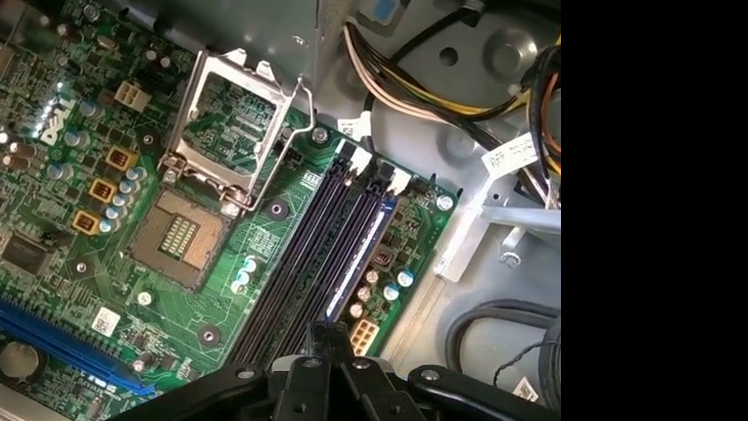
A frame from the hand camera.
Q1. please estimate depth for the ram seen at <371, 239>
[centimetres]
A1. 17.6

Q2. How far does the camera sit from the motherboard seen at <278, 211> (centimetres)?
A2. 20.6

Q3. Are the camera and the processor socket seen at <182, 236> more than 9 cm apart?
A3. Yes

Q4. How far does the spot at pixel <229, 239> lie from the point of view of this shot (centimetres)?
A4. 20.9

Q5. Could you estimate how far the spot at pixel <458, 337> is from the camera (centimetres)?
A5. 21.3

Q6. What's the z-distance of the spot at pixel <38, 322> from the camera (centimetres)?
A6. 21.1

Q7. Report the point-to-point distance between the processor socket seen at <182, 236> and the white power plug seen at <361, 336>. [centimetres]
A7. 10.3

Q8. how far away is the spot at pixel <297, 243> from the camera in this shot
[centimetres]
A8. 20.1

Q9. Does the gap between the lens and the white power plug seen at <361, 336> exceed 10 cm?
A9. Yes

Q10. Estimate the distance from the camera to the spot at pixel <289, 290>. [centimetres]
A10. 20.3

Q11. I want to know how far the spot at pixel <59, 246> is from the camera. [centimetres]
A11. 21.3

